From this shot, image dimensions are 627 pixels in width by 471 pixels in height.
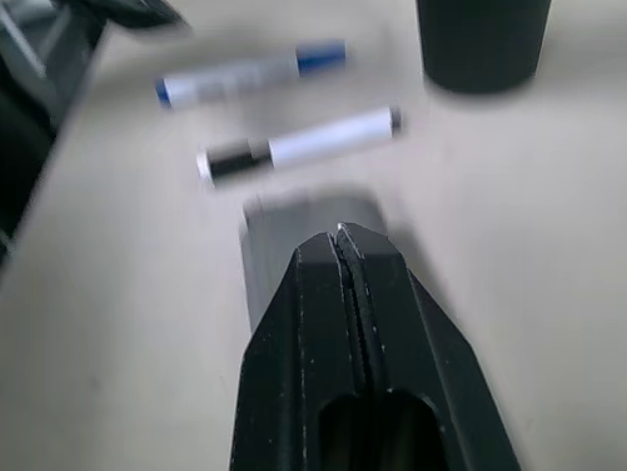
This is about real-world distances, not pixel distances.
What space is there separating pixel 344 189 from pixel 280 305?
6.96 inches

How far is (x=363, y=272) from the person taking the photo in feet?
0.240

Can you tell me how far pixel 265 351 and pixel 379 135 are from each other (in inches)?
8.57

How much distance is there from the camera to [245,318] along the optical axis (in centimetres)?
20.4

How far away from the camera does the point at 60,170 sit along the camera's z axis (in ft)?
1.019

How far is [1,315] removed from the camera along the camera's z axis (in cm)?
23.3

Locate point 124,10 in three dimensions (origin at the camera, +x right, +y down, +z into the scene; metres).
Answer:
(-0.083, -0.099, 0.210)

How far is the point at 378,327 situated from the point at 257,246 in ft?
0.447

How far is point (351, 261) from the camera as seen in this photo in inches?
3.06

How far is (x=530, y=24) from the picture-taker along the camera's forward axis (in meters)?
0.250

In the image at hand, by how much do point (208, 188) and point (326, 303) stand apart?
208 millimetres

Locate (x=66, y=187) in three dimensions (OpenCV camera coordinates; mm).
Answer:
(-151, -29, 296)

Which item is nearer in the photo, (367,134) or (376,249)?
(376,249)

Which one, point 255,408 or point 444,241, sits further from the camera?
point 444,241

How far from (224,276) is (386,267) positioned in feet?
0.511

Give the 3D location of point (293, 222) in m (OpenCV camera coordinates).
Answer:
(-0.008, -0.005, 0.202)

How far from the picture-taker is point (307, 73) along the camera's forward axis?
32.7 centimetres

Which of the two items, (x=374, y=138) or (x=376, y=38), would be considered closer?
(x=374, y=138)

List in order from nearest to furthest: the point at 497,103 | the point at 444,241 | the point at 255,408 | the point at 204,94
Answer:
1. the point at 255,408
2. the point at 444,241
3. the point at 497,103
4. the point at 204,94

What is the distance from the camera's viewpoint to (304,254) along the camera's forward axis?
0.260ft

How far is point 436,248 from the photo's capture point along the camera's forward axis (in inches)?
8.23

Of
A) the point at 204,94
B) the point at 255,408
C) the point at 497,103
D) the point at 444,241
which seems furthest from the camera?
the point at 204,94

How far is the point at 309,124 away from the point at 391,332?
9.37 inches
